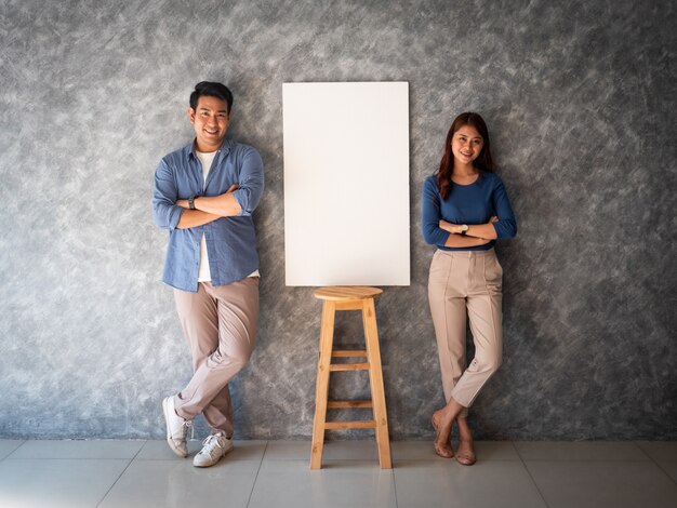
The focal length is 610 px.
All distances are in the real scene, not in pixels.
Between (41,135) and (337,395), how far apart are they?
2387 mm

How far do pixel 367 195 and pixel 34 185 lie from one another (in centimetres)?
202

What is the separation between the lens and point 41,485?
3168 millimetres

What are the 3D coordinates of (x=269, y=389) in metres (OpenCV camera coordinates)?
(-0.42, 0.83, 3.75)

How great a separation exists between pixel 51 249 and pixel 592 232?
129 inches

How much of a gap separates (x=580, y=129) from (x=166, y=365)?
287cm

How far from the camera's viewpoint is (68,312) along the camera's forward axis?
375 cm

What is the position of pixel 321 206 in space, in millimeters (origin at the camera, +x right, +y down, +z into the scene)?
(-100, -281, 3637)

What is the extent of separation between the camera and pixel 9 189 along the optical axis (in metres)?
3.70

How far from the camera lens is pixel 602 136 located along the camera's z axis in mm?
3594

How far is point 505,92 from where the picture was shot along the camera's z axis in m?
3.57

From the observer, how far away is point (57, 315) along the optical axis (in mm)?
3752

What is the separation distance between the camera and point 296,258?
3.65 meters

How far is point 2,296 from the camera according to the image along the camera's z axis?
148 inches

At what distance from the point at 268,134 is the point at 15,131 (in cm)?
153

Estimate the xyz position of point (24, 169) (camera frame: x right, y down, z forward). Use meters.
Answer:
(-1.90, -0.51, 3.69)

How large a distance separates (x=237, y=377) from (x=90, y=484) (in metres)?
0.99

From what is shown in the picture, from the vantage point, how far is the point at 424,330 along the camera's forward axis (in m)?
3.70
